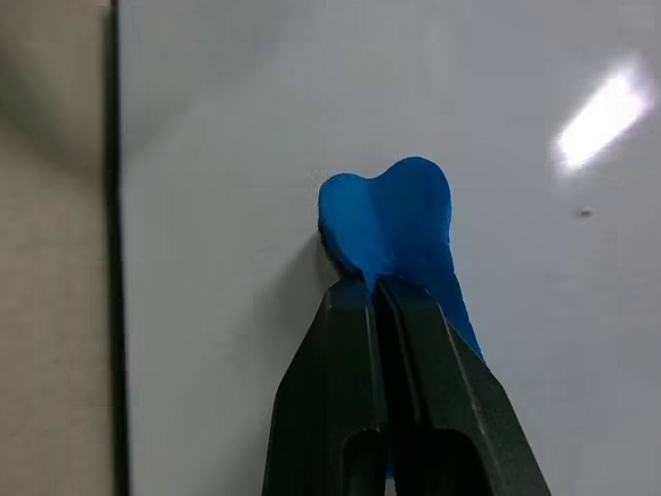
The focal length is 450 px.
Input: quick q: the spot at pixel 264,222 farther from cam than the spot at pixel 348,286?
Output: yes
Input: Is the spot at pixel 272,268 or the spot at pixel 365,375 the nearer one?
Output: the spot at pixel 365,375
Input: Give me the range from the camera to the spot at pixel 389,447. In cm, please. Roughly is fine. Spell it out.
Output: six centimetres
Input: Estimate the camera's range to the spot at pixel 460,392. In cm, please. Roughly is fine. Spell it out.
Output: six centimetres
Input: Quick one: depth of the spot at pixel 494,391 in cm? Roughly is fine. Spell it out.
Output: seven centimetres
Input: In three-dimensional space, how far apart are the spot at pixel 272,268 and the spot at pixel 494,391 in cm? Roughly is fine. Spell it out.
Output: seven centimetres
